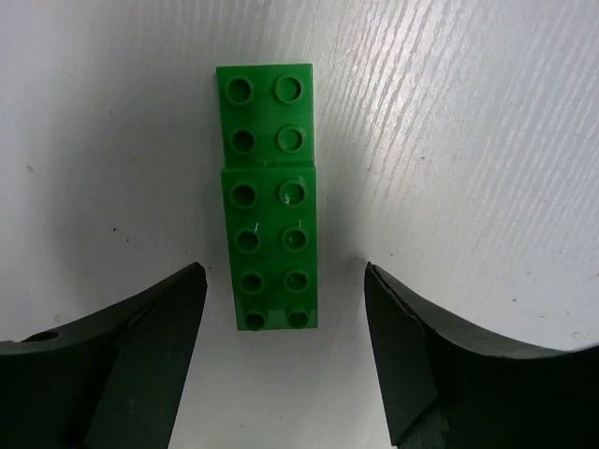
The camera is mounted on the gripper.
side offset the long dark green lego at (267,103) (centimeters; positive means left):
+0.4
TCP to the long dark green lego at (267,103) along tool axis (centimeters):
2.5
